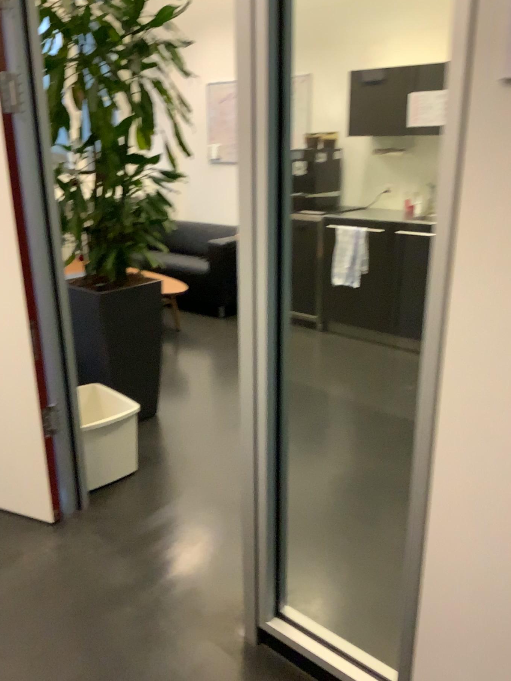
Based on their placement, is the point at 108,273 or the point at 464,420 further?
the point at 108,273

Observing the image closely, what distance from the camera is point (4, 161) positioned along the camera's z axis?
1946 mm

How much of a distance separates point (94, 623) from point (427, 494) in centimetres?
116

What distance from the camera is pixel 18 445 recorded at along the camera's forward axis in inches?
91.1

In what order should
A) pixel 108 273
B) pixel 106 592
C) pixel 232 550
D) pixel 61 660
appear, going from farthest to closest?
1. pixel 108 273
2. pixel 232 550
3. pixel 106 592
4. pixel 61 660

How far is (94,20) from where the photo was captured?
8.36 feet

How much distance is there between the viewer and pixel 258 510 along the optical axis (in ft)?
5.35

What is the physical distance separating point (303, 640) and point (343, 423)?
1.58 metres

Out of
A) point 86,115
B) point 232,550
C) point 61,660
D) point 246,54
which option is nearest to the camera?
point 246,54

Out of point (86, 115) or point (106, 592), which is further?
point (86, 115)

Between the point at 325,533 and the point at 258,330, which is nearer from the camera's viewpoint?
the point at 258,330

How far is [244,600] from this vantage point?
174cm

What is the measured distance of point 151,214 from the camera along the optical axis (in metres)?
2.79

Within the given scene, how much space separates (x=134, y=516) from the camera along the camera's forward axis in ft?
7.71

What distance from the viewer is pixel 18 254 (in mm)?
2042

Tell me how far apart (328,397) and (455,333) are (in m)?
2.35

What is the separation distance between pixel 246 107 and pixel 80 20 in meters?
1.58

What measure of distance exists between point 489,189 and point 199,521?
172 centimetres

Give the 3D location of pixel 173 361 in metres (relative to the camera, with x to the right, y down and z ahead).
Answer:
(-0.55, 0.14, 4.04)

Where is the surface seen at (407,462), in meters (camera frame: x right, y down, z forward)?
(0.69, 0.55, 2.73)

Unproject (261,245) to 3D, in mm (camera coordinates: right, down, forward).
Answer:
(13, -218, 1386)

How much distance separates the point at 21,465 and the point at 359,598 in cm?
135

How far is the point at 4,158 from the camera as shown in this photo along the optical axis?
76.5 inches
